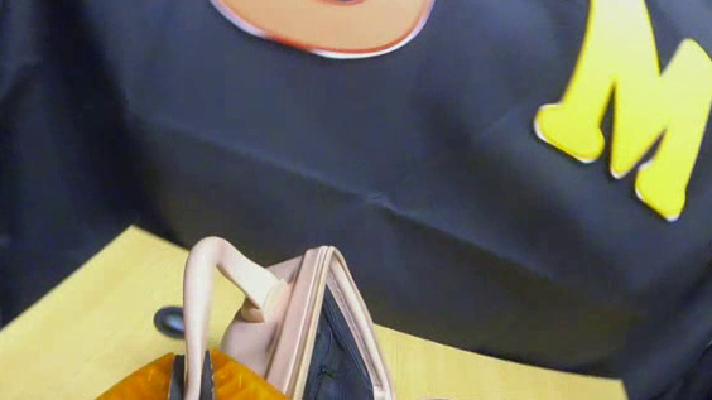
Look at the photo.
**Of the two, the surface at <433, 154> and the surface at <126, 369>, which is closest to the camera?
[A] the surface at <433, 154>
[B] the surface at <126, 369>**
B

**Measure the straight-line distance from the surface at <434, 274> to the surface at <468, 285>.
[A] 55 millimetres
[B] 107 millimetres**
A

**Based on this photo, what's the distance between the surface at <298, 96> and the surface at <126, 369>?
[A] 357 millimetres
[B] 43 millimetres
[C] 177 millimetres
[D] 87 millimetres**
A

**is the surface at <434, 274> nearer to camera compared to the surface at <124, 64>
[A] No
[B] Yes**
A

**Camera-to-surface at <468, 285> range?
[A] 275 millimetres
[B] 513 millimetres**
B

